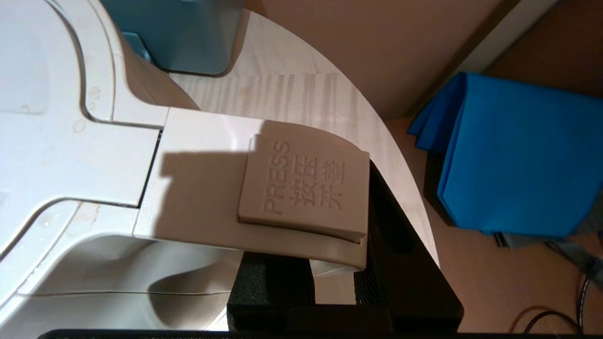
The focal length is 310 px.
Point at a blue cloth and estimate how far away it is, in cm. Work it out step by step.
Position in the image: (518, 155)
Opposite edges: (490, 234), (520, 82)
Size in the image = sqrt((520 - 490)^2 + (234 - 82)^2) = 155 px
Physical size ≈ 24.8 cm
Distance from the camera = focal length * physical size / size in the image = 310 * 24.8 / 155 = 49.6 cm
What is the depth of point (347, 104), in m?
0.28
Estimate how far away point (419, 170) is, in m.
0.60
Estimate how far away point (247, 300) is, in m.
0.07
